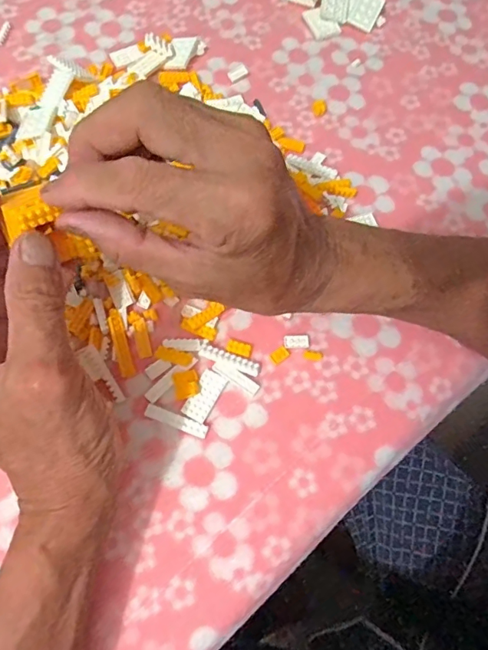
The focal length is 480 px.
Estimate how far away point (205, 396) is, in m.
0.296
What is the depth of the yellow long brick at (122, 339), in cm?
30.5
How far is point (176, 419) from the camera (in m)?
0.292
